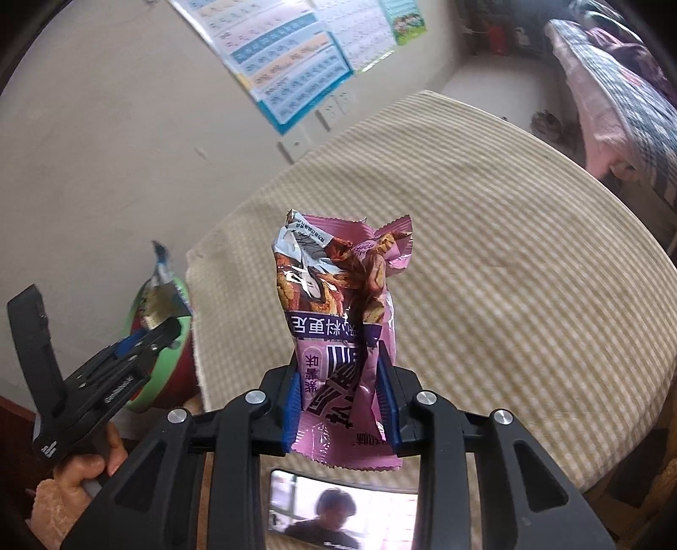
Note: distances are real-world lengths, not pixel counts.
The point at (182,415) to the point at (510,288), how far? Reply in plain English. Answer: approx 23.0 cm
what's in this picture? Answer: a black gripper with blue pads is holding a crumpled pink and purple snack packet above a table with a checked cloth.
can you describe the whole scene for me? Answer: a gripper holds up a shiny snack packet over a table covered in a beige and white checked cloth, with a reflective screen at the bottom showing someone's reflection. on the left, a hand holds another black gripper device near a red and green container with a wrapper sticking out of it. printed sheets hang on the pale wall behind, and there's a bed with a plaid cover at the top right.
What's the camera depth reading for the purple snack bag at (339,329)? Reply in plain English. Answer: The camera is 10.0 cm from the purple snack bag at (339,329).
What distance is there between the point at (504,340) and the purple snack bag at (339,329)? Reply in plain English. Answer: Somewhere around 14.8 cm.
